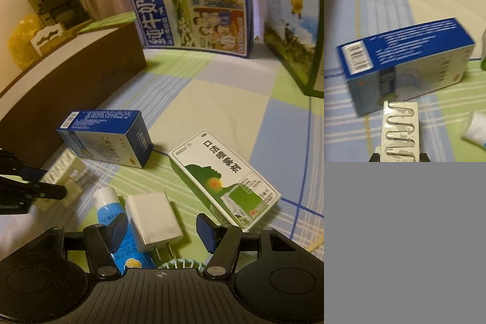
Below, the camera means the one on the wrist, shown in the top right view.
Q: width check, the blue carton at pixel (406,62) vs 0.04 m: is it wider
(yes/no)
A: Yes.
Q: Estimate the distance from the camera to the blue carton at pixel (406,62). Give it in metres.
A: 0.164 m.
